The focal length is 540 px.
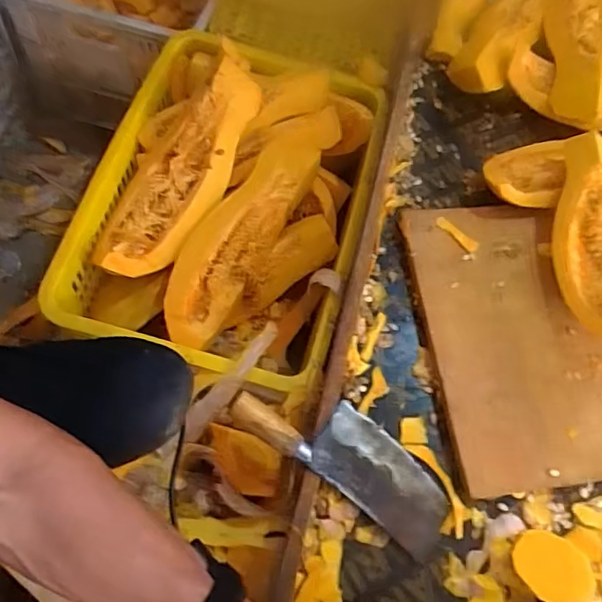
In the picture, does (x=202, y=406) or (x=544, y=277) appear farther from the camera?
(x=544, y=277)

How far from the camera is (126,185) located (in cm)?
80.4

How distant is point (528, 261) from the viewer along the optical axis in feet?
2.401

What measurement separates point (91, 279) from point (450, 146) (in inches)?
22.56

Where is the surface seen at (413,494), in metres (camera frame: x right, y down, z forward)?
(0.126, 0.217, 0.607)

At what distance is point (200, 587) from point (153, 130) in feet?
2.125

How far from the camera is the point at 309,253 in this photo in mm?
787

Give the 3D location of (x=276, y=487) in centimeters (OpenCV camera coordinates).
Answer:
(-2.8, 21.4, 62.3)

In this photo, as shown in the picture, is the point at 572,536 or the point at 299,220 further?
the point at 299,220

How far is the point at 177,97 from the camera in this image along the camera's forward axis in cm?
87.0

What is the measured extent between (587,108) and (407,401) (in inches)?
20.30

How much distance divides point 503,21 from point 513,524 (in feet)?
2.513

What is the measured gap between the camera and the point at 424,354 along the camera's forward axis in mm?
679

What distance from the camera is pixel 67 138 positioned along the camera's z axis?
3.749 ft

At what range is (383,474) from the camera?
605mm

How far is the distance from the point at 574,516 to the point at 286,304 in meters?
0.466

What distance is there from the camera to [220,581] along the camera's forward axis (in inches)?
15.58

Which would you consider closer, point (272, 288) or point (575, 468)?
point (575, 468)

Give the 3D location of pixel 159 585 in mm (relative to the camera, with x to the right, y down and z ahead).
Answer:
(-97, 194, 369)

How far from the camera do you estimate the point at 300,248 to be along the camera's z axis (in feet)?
2.595

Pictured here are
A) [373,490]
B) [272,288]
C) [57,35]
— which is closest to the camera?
[373,490]

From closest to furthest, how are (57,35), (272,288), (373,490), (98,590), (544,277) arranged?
1. (98,590)
2. (373,490)
3. (544,277)
4. (272,288)
5. (57,35)

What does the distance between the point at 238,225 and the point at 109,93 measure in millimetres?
479
